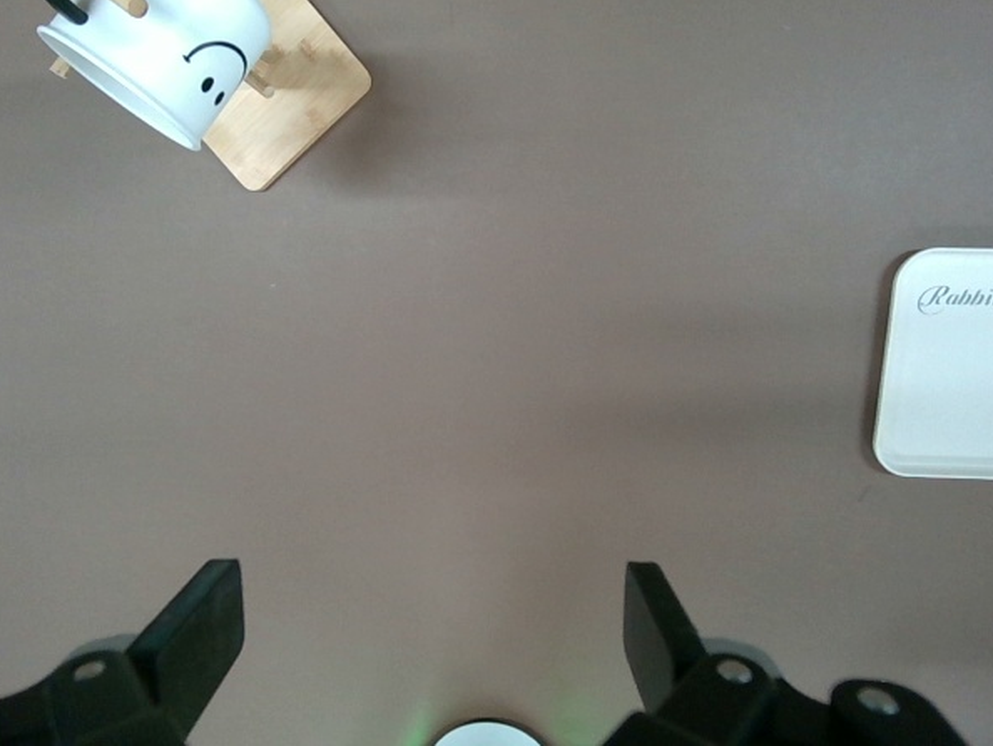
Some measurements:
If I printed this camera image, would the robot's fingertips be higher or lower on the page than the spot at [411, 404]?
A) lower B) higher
A)
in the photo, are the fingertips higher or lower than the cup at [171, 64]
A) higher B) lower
B)
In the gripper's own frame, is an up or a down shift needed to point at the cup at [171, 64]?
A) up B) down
A)
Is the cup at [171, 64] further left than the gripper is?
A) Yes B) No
A)
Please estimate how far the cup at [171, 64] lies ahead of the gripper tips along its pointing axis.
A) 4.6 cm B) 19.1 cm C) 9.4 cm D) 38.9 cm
B)
